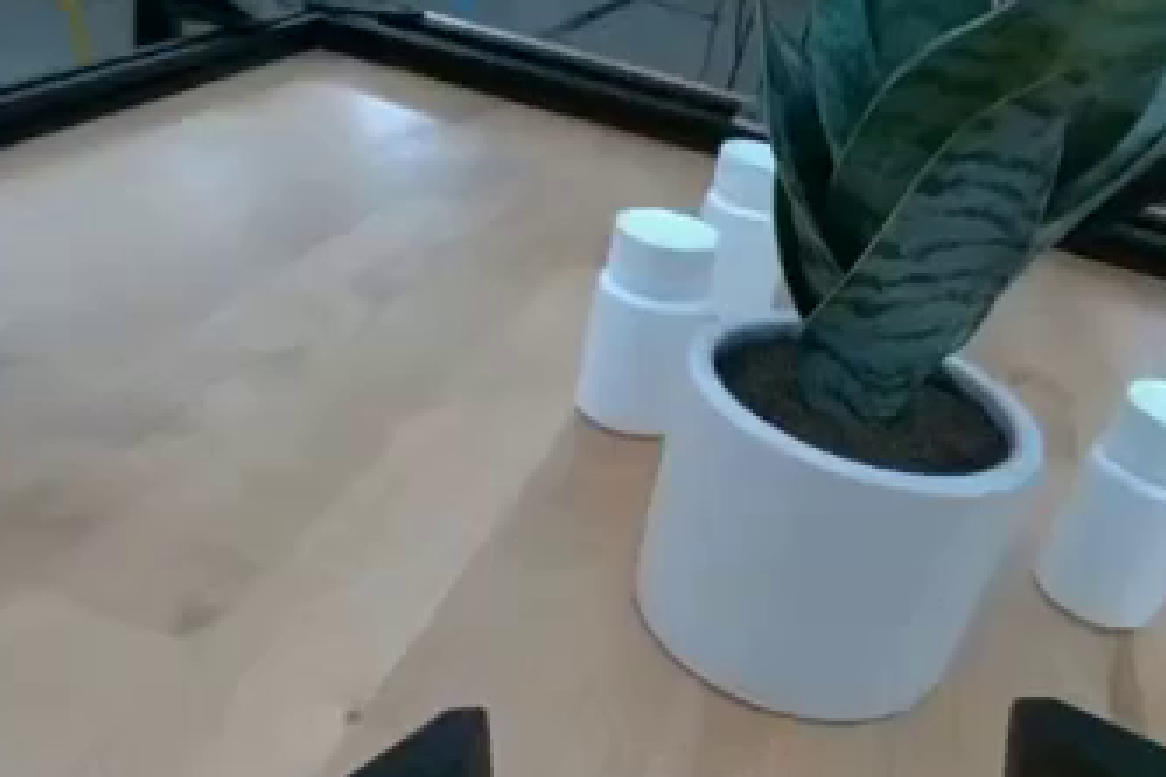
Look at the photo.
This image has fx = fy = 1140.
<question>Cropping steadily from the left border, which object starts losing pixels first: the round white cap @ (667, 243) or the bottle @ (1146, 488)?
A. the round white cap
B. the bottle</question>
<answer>A</answer>
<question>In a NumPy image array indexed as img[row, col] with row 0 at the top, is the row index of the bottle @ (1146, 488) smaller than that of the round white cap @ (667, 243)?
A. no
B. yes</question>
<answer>A</answer>
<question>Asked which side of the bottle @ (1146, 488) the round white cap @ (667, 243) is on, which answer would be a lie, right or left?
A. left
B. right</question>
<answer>B</answer>
